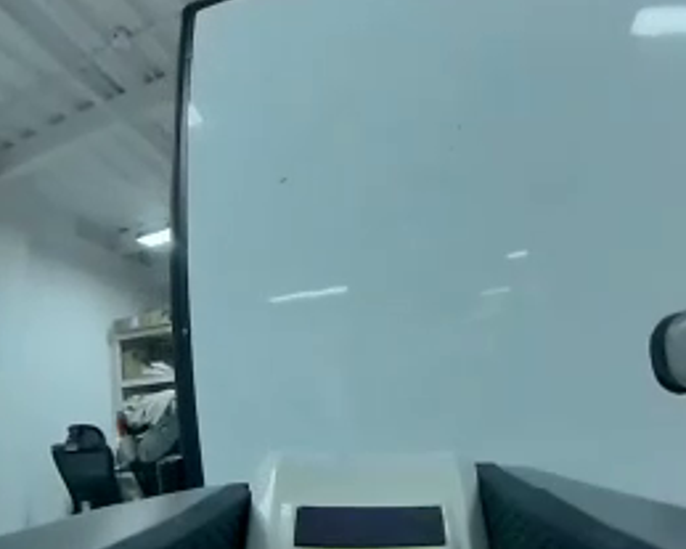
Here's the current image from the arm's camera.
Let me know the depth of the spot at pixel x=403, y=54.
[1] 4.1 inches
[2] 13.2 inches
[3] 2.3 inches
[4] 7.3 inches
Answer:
2
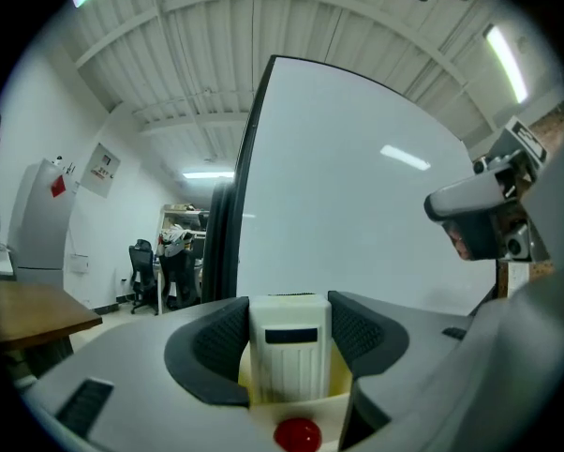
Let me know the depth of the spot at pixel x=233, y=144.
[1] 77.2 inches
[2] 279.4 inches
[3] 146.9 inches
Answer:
1
